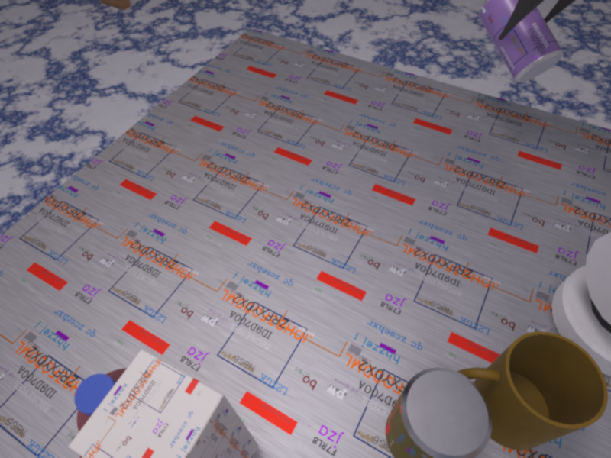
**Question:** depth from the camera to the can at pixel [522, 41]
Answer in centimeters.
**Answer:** 56.7

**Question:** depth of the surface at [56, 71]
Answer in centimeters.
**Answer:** 202.7

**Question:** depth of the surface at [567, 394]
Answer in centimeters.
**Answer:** 40.6

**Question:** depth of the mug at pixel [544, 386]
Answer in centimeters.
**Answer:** 44.0

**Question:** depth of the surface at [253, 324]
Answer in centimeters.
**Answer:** 50.9

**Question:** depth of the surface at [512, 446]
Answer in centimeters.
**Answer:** 41.4

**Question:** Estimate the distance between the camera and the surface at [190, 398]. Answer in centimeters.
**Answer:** 27.0

